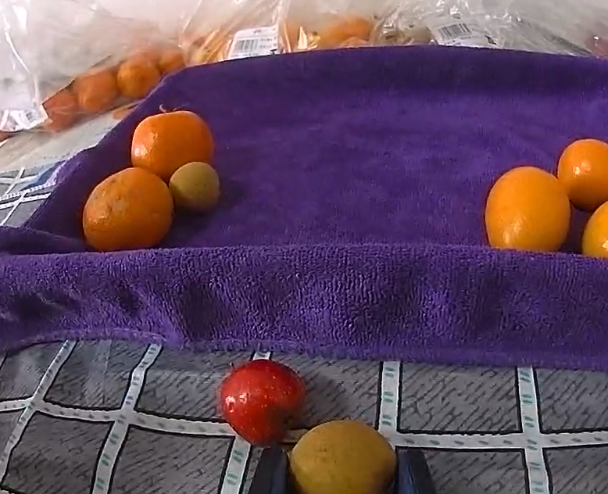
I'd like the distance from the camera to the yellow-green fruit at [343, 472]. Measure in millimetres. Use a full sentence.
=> The distance between the lens and the yellow-green fruit at [343, 472] is 99 millimeters.
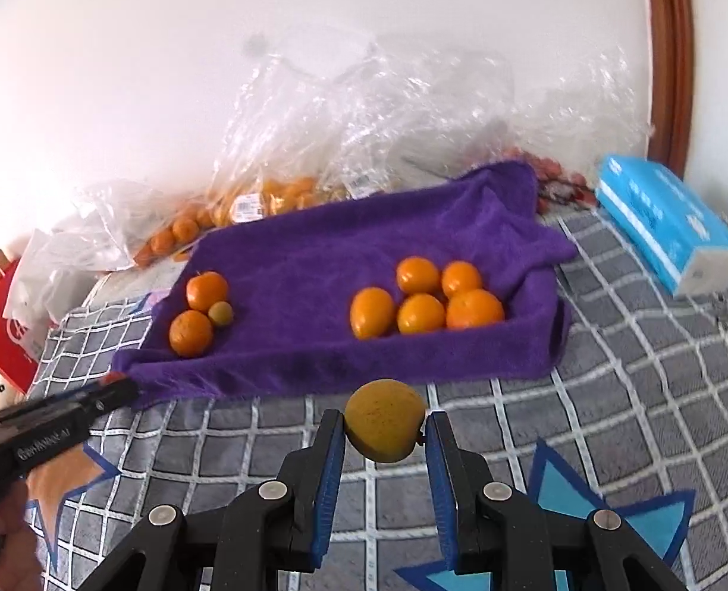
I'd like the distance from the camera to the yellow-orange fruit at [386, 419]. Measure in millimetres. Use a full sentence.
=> The distance between the lens and the yellow-orange fruit at [386, 419] is 106 millimeters.
